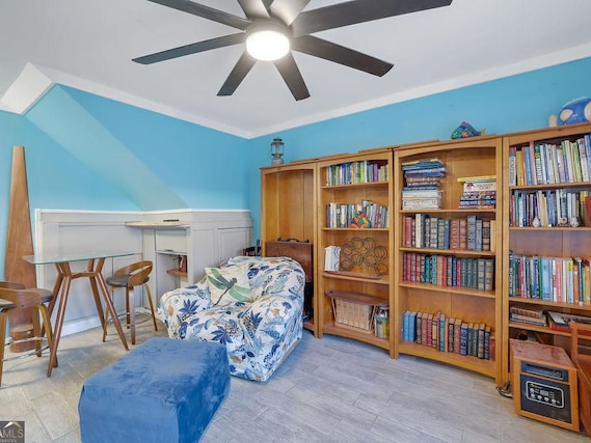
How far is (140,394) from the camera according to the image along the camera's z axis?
1.43m

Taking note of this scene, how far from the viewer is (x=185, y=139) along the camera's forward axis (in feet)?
10.2

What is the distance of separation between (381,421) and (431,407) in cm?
39

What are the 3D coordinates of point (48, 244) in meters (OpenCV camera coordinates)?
(-2.61, 0.24, 2.89)

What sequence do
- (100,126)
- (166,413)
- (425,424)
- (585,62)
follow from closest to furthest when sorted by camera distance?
1. (166,413)
2. (425,424)
3. (585,62)
4. (100,126)

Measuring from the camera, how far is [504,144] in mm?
2045

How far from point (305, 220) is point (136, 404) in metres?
2.31

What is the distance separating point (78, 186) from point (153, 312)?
66.5 inches

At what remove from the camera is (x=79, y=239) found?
3.14 metres

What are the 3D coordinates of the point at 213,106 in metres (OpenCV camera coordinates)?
(-0.88, -1.23, 2.95)

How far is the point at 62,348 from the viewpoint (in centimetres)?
270

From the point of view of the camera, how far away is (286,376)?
2233 mm

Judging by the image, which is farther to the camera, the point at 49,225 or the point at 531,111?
the point at 49,225

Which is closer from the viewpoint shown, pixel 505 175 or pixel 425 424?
pixel 425 424

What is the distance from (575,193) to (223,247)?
328 cm

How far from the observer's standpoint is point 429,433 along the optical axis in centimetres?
165

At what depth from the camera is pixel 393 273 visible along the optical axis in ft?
8.20

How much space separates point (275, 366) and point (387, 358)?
1.04 meters

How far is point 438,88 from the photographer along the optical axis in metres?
2.52

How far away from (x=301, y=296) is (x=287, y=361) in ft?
1.90

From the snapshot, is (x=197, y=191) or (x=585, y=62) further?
(x=197, y=191)

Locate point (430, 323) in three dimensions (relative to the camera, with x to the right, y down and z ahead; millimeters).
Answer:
(1186, 897, 2475)

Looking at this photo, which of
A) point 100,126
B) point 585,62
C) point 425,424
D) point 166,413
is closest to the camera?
point 166,413
